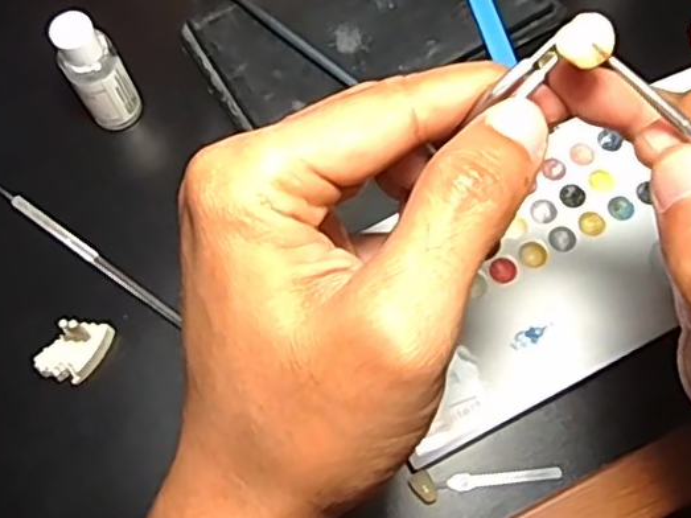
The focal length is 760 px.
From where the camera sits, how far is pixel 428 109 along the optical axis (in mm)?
178

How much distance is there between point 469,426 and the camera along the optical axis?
11.42 inches

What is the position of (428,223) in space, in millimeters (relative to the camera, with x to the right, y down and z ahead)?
(17, -7, 157)

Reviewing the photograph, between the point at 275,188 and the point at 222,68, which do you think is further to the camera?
the point at 222,68

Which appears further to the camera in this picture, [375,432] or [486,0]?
[486,0]

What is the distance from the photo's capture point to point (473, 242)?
0.158 metres

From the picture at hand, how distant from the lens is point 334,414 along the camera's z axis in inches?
6.30

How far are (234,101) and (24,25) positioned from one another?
0.225m

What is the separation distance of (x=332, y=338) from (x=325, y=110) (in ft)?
0.178

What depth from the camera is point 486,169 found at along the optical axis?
0.160 meters

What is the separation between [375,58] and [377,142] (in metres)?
0.173

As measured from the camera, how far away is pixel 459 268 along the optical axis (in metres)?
0.156

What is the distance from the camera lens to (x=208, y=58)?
1.131 feet

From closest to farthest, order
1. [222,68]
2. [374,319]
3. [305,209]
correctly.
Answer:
[374,319]
[305,209]
[222,68]

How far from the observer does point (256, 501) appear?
175 millimetres

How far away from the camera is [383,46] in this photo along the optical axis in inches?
13.37

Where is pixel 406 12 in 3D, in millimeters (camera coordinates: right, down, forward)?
(27, -111, 344)

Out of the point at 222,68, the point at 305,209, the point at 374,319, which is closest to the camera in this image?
the point at 374,319

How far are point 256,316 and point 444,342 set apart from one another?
41 mm

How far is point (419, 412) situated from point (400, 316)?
0.078 feet

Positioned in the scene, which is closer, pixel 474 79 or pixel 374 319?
pixel 374 319

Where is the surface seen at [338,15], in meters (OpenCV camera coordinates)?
(-0.003, -0.110, 0.344)

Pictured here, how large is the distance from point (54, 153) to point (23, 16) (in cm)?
9.0
